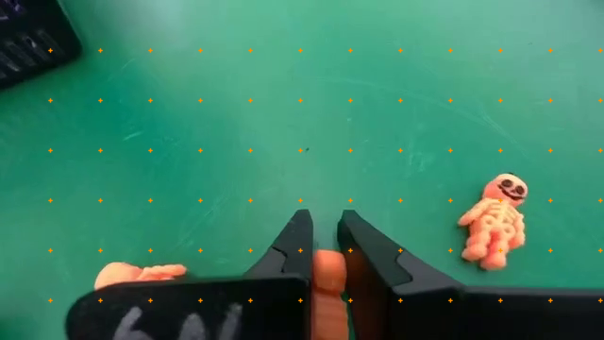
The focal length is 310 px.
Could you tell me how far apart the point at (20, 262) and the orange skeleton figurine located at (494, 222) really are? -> Close to 0.169 meters.
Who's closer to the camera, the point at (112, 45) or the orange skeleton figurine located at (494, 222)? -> It looks like the orange skeleton figurine located at (494, 222) is nearer.
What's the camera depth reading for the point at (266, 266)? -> Estimated at 0.065 meters.
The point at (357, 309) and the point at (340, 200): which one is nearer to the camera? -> Should be the point at (357, 309).
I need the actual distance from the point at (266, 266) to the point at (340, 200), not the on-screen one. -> About 0.057 meters, straight-line.
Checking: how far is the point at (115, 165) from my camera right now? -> It's 0.130 meters away.
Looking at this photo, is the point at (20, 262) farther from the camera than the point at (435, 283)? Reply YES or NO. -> YES.
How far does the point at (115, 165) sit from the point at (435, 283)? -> Roughly 0.131 meters in a straight line.
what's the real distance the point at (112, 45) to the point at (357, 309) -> Close to 0.182 meters.
